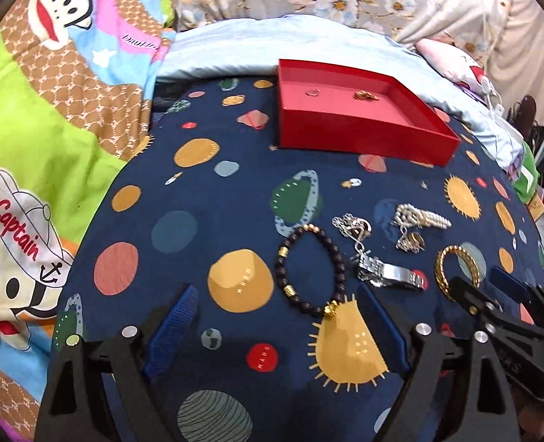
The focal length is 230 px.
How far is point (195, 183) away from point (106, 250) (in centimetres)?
10.7

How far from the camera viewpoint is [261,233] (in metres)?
0.179

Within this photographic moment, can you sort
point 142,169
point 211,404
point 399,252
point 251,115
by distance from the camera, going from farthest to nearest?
1. point 251,115
2. point 142,169
3. point 399,252
4. point 211,404

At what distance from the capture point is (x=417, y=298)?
0.148m

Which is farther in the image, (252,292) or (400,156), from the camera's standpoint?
(400,156)

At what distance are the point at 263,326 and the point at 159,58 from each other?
1.833 feet

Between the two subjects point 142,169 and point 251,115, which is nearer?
point 142,169

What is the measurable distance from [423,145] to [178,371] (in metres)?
0.331

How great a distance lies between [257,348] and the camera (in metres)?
0.128

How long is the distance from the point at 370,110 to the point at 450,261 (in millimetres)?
273

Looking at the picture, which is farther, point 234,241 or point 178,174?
point 178,174

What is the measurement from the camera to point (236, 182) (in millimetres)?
211

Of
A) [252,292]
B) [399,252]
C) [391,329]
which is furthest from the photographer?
[399,252]

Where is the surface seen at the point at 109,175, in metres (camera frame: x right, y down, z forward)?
(-0.232, -0.065, 0.260)

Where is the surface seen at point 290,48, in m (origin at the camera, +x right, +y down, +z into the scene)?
(0.045, -0.433, 0.447)

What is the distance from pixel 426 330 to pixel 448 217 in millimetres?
198

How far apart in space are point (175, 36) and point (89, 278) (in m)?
0.847

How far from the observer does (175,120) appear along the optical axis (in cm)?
28.8

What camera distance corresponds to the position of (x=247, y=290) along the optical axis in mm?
151

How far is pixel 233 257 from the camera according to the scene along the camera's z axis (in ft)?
0.542

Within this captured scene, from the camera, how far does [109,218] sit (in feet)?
0.593

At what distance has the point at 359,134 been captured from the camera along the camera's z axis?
0.727ft

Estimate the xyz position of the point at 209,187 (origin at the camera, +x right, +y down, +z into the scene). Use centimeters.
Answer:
(-5.8, -3.2, 20.6)
